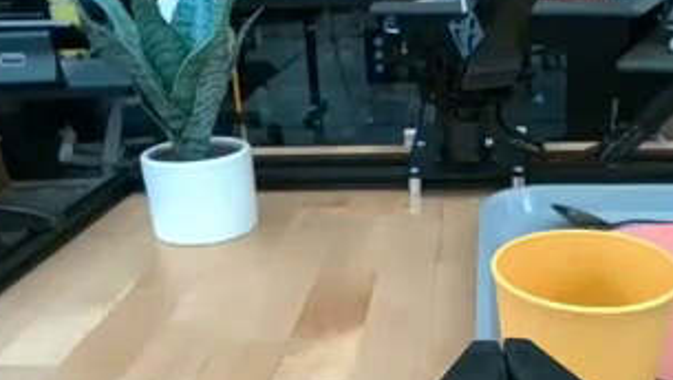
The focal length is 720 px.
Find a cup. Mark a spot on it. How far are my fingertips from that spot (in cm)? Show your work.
Where the fingertips would meet: at (498, 372), depth ≈ 11.0 cm
Cup: at (588, 321), depth ≈ 26.6 cm
Ahead = object depth − fingertip depth = 26.6 − 11.0 = 15.6 cm
Right of the fingertips ≈ 4.8 cm
Down from the fingertips ≈ 0.8 cm
Distance = √(ahead² + right² + down²) = √(15.6² + 4.8² + 0.8²) = 16.3 cm
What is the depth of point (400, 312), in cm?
49.3
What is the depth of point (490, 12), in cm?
63.7
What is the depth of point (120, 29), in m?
0.56
